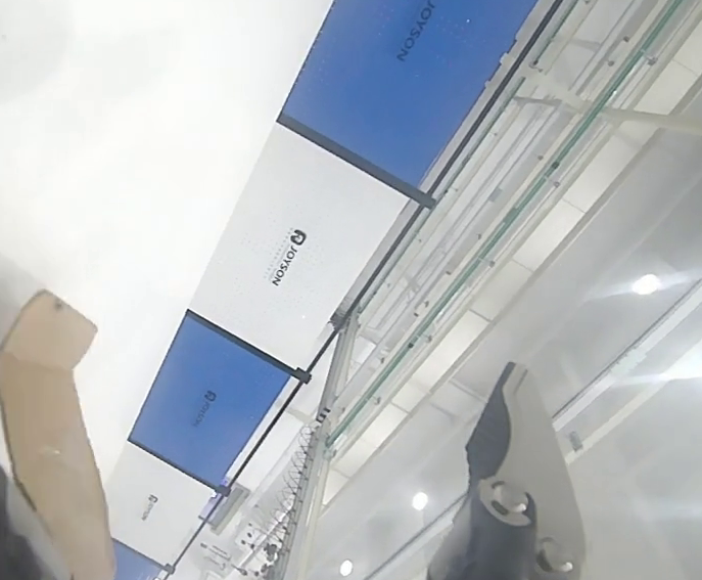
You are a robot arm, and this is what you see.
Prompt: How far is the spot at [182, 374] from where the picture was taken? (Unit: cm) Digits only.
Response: 371

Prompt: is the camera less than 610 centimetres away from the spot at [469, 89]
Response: yes

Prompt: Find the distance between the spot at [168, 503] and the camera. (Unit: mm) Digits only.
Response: 4149

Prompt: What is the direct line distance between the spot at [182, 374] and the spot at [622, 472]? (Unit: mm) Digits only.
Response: 3885

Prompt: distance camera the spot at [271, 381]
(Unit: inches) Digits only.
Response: 142

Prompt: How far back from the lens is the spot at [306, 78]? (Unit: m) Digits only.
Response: 2.97

